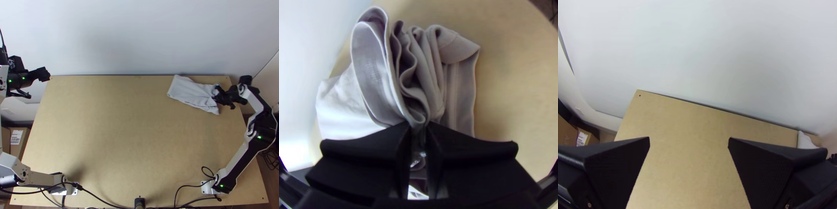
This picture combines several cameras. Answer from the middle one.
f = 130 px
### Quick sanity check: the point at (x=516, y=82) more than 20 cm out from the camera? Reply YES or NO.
NO.

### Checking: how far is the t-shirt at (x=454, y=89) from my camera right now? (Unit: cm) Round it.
10

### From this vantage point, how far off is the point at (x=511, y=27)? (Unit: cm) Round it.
8

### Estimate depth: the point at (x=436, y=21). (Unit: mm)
116

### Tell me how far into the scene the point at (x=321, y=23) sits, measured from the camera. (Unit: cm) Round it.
17

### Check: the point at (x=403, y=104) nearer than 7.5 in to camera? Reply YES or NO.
YES.

